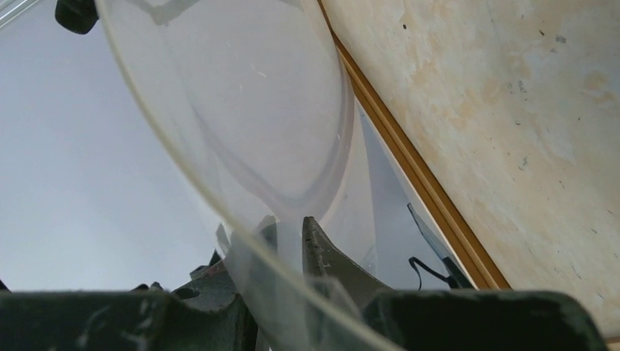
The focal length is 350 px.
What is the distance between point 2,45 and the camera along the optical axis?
67.3 cm

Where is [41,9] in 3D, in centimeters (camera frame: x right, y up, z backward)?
(-52.2, 32.3, -66.0)

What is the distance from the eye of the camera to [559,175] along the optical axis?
4.76 inches

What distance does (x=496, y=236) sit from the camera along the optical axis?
236 millimetres

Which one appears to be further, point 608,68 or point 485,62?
point 485,62

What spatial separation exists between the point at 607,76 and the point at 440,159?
0.645 feet

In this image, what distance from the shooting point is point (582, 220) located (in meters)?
0.122

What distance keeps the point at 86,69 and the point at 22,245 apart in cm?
43.4

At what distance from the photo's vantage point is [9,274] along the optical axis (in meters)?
0.802

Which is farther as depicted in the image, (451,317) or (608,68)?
(608,68)

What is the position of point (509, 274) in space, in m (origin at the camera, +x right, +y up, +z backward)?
(0.141, -0.070, -0.252)

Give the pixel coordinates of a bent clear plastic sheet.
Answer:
[223,80]

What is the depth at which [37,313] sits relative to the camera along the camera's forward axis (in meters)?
0.031

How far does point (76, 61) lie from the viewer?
0.686 metres

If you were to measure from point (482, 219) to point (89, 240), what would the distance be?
0.823 m

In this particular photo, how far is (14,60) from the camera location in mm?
681

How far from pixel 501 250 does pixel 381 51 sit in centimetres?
16.8

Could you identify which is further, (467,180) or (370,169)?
(370,169)
